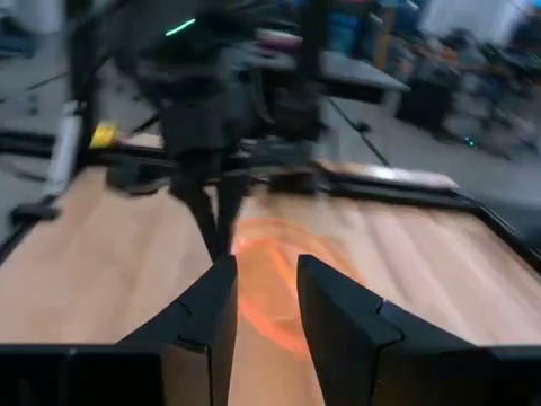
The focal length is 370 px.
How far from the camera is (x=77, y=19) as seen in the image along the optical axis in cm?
49.7

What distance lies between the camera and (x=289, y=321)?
1.298 ft

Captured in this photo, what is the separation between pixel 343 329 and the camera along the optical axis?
0.246ft

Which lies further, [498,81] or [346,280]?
[498,81]

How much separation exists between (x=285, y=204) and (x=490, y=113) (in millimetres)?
4591

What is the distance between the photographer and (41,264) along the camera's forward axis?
392 millimetres

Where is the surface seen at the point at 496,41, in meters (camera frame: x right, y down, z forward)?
(2.433, -1.752, 4.167)

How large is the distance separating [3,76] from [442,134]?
427.1 centimetres

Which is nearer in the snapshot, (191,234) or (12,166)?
(191,234)

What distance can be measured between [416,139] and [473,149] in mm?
608

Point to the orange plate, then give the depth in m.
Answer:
(275, 283), 0.445 m

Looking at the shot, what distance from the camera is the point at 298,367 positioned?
1.141ft

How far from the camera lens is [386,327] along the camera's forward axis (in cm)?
6.6

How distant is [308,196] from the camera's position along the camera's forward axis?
0.667 meters

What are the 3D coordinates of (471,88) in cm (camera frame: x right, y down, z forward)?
(228.9, -131.0, 438.3)

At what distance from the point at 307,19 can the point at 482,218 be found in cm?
48.4

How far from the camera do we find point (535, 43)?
4000 mm
